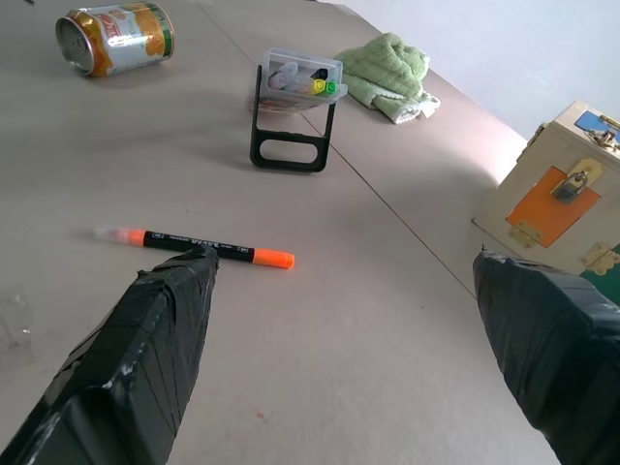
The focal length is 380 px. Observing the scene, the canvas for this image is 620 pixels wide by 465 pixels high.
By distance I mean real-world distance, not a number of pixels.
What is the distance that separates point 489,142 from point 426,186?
0.682 ft

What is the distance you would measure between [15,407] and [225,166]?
0.217 m

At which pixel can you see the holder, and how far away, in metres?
[295,108], 0.384 metres

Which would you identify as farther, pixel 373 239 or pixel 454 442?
pixel 373 239

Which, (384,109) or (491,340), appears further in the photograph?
(384,109)

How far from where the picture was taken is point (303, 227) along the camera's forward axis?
306mm

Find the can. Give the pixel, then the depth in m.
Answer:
(114, 38), 0.359 m

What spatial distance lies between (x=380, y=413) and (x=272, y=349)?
0.072 m

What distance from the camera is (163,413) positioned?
65 mm

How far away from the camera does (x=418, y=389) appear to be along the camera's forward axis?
9.34 inches

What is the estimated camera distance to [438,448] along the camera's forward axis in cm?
21.5

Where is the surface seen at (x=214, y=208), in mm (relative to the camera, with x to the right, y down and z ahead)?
(-68, -18, 290)

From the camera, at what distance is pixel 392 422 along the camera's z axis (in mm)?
219

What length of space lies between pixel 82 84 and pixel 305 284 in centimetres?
28.3

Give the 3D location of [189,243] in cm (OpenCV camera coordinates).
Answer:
(-7.6, 0.8, 25.5)

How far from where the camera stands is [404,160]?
1.422 feet

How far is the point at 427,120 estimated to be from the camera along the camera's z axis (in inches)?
21.00

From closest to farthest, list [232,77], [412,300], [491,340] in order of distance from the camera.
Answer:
[491,340]
[412,300]
[232,77]

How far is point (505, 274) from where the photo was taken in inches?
3.20

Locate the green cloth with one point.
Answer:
(386, 71)
